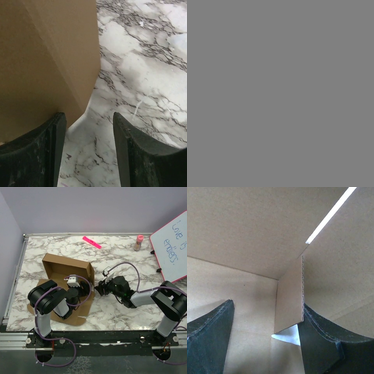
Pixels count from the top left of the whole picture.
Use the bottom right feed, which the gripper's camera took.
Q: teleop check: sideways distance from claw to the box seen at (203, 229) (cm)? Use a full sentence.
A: The left/right gap between the gripper fingers and the box seen at (203, 229) measures 4.4 cm left.
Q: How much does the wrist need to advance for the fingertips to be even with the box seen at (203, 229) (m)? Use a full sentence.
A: Ignoring sideways offset, the box seen at (203, 229) is ahead of the fingertips along the gripper's pointing direction by 0.029 m.
